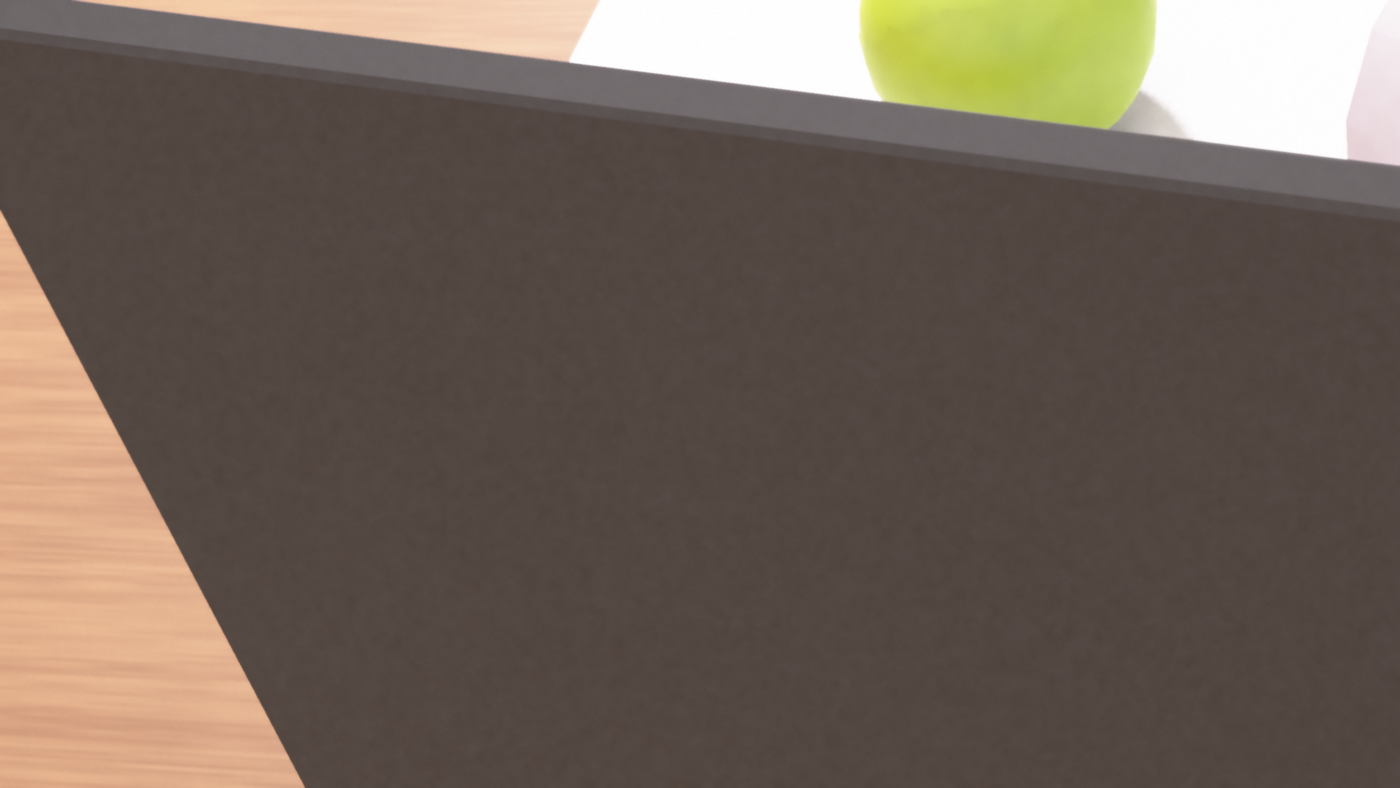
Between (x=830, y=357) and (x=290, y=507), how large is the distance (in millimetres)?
108

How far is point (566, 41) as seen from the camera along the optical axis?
4.299ft

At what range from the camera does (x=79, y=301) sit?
66.9 centimetres

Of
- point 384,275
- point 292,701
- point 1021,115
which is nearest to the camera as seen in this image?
point 384,275

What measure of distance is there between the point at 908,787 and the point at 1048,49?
53.0 cm

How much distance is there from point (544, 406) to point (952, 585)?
5.7 centimetres

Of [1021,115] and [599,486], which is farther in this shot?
[1021,115]

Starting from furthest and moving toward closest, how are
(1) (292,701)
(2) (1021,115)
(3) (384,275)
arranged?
(2) (1021,115)
(1) (292,701)
(3) (384,275)

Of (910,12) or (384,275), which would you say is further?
(910,12)

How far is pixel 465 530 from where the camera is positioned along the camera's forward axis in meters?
0.673

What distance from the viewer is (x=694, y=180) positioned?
1.942ft

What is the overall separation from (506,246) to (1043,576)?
78 millimetres

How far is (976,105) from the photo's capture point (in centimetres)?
119.4

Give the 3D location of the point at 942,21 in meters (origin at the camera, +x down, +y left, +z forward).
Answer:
(-0.088, -0.057, 1.190)

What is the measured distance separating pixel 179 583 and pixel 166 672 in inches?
1.08

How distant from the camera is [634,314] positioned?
618 mm

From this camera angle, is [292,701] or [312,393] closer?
[312,393]

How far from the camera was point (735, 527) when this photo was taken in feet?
2.118

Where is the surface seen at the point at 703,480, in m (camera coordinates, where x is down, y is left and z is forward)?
(0.011, 0.000, 0.640)

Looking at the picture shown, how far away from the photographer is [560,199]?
0.606 meters

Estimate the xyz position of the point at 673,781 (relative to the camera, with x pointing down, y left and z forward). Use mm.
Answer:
(54, 4, 702)

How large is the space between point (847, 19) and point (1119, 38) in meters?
0.110

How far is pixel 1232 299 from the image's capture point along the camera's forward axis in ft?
1.861
